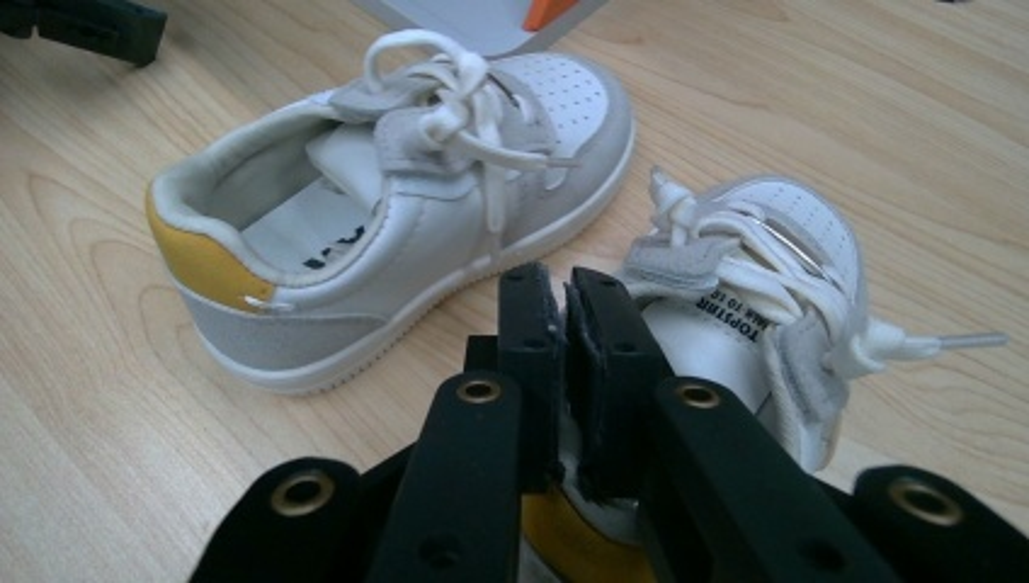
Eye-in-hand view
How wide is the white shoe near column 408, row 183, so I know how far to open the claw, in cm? 6.5cm.
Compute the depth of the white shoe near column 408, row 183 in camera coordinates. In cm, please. 13.1cm.
